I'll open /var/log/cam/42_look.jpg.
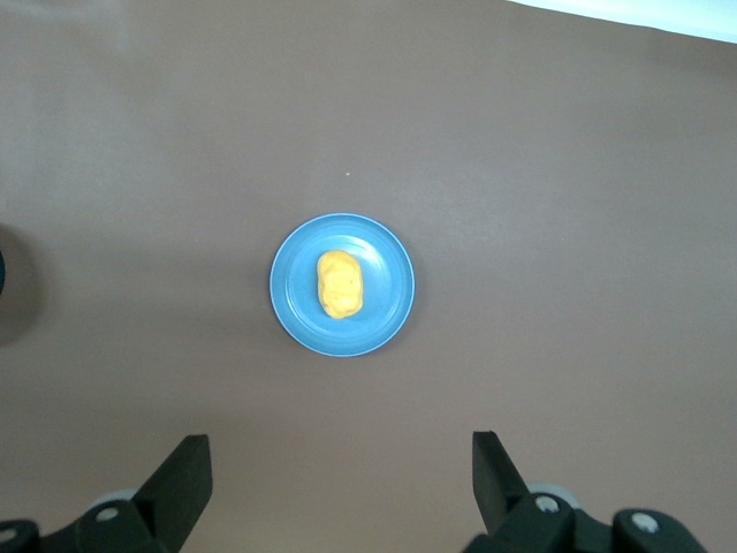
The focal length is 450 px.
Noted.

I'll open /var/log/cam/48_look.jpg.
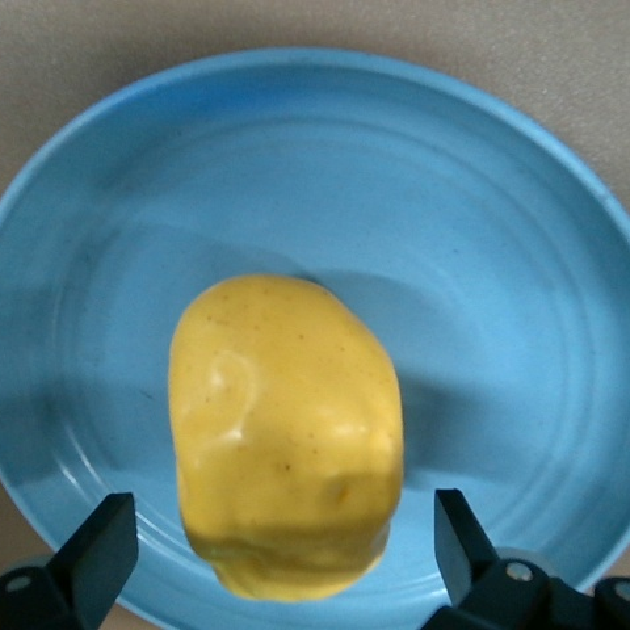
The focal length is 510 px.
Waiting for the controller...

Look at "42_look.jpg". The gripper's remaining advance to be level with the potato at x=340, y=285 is 17 in.
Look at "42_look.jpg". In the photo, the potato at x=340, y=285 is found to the left of the gripper.
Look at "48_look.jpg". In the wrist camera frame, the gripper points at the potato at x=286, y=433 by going up.
